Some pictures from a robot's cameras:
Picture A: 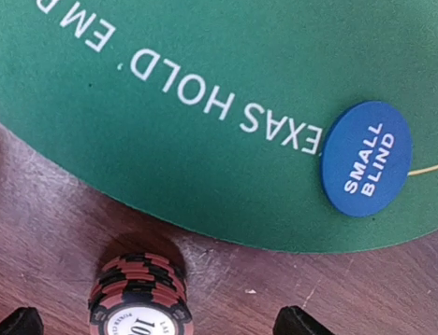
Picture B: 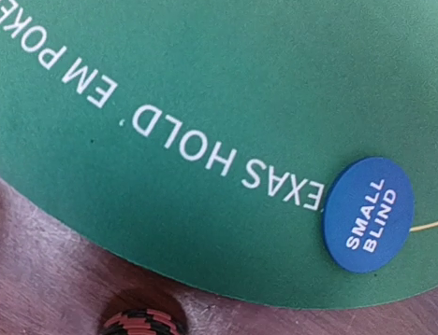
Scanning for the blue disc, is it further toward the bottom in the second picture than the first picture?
Yes.
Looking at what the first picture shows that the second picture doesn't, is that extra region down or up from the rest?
Down.
